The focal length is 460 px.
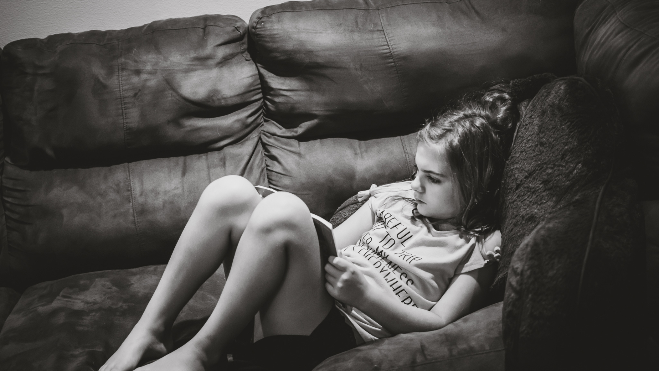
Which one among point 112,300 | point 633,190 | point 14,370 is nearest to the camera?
point 633,190

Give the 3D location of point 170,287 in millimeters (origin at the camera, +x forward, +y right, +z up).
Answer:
(1044, -363, -233)

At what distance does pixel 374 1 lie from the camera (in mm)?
1461

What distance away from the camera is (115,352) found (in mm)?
1004

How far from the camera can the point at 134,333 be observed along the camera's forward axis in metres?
1.02

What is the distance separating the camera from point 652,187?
3.04 ft

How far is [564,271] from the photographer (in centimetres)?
70

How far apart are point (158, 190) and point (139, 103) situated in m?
0.28

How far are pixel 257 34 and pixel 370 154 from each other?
0.52m

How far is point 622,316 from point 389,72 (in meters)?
0.94

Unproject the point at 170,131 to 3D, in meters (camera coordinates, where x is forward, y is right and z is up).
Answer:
(1.45, -0.50, 0.17)

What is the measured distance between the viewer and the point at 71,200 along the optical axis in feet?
4.69

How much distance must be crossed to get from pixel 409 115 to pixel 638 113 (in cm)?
65

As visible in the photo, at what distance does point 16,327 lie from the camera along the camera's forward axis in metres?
1.18

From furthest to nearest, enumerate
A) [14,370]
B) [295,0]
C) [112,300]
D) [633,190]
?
1. [295,0]
2. [112,300]
3. [14,370]
4. [633,190]

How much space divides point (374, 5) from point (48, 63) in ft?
3.39

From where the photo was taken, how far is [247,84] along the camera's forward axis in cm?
147

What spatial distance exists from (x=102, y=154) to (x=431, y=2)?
1.15m

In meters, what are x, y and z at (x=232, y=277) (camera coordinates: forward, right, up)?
(0.96, -0.20, -0.19)

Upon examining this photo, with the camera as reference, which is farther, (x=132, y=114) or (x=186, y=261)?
(x=132, y=114)

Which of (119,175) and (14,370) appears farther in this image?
(119,175)

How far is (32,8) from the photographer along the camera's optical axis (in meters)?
1.61

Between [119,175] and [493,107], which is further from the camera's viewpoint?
[119,175]
